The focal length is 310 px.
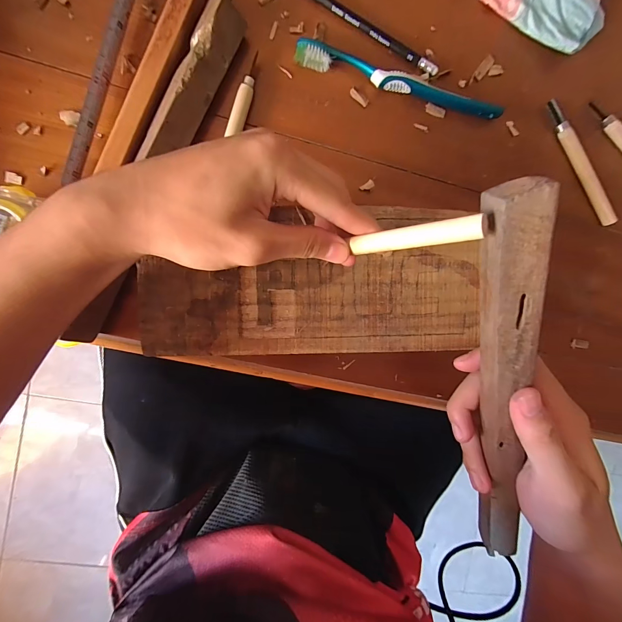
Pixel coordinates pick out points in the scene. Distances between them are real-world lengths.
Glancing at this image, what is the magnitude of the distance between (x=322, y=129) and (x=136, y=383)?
33.8 cm

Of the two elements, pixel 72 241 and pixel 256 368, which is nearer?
pixel 72 241

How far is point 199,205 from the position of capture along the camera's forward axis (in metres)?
0.148

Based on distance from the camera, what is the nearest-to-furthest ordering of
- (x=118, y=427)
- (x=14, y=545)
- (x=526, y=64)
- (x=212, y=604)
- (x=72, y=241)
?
(x=72, y=241) < (x=212, y=604) < (x=526, y=64) < (x=118, y=427) < (x=14, y=545)

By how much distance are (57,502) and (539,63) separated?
4.812ft

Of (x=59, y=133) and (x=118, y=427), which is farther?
(x=118, y=427)

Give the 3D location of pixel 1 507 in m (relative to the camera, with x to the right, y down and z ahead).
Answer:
(-0.921, 0.586, 0.922)

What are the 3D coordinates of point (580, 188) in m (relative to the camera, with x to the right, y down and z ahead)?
(0.258, -0.117, 0.296)

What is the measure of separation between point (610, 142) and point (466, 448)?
32.6cm

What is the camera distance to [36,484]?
937 millimetres

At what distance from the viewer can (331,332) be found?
0.240m

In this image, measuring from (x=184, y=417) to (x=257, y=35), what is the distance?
38.0cm

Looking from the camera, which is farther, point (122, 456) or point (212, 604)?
point (122, 456)

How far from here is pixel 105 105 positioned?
0.246 m

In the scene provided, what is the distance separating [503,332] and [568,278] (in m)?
0.213

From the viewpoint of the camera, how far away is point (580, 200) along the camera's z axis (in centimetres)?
30.1

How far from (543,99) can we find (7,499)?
149.4cm

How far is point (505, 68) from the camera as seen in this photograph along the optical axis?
0.936 feet

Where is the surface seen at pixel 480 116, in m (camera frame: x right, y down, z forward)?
(0.155, -0.177, 0.283)

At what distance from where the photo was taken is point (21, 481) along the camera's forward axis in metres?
0.928

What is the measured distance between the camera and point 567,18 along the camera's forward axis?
0.278 meters

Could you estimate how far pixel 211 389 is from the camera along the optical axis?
367 mm

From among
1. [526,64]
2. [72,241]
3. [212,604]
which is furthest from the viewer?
[526,64]
